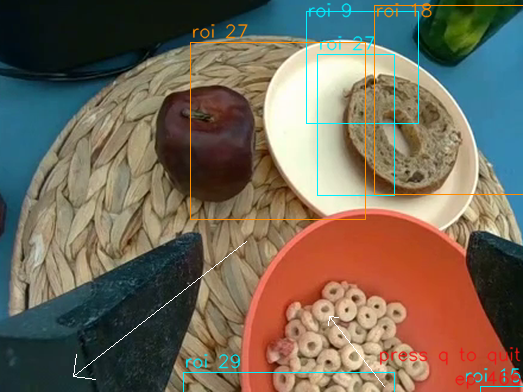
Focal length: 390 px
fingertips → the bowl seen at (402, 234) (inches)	4.9
